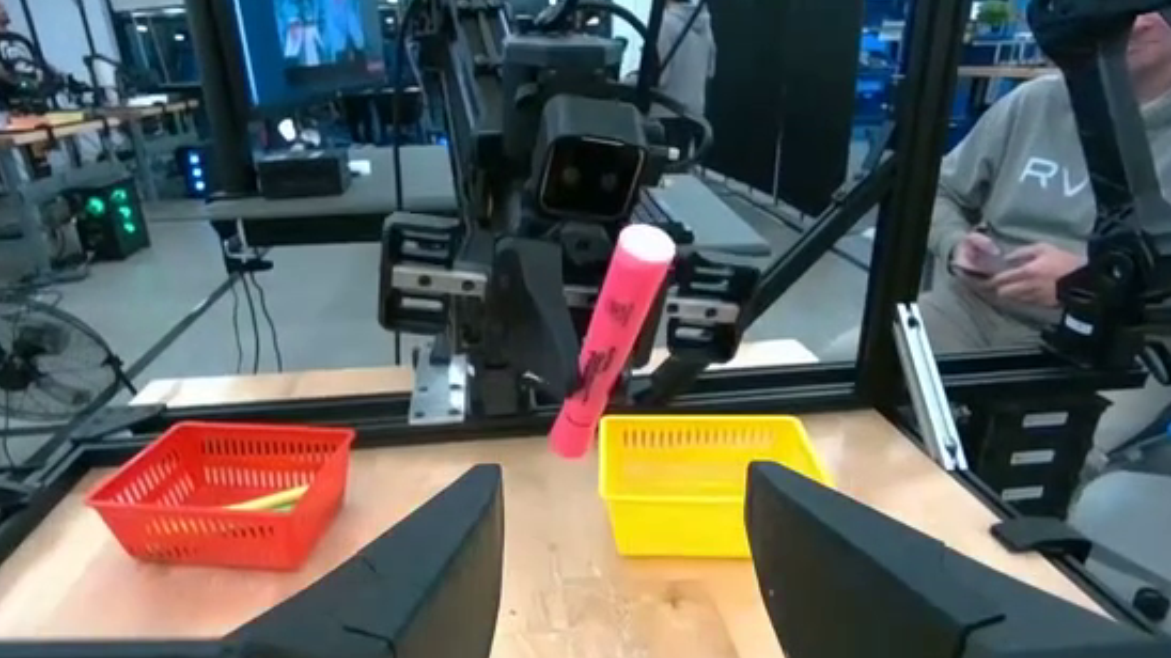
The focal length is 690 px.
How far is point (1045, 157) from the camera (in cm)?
127.1
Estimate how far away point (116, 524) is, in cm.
46.5
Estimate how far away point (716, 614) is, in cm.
42.7
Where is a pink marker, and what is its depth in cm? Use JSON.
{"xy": [644, 253], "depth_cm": 22.1}
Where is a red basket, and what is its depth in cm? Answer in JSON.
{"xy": [216, 464], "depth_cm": 55.7}
